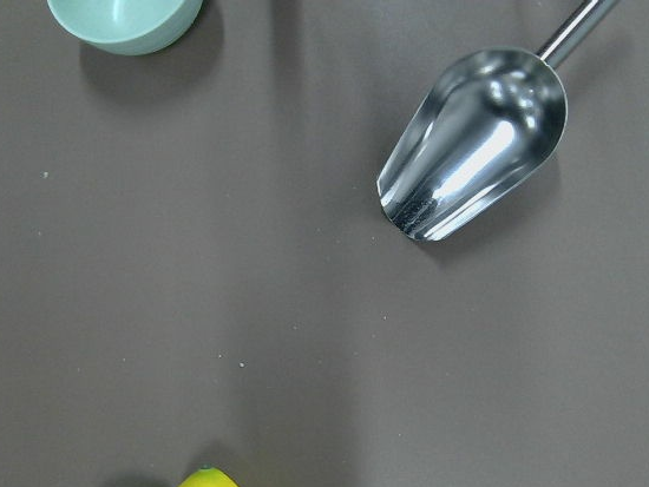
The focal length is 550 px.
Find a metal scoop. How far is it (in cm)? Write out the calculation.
Location: (490, 120)
Edges: (463, 59), (544, 161)
Span in pixels = sqrt((544 - 463)^2 + (161 - 59)^2) = 130 px
True span ≈ 9.5 cm
Distance from the camera = focal length * true span / span in pixels = 550 * 9.5 / 130 = 40.2 cm
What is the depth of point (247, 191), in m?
0.453
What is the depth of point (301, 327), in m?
0.431
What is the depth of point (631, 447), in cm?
38.3
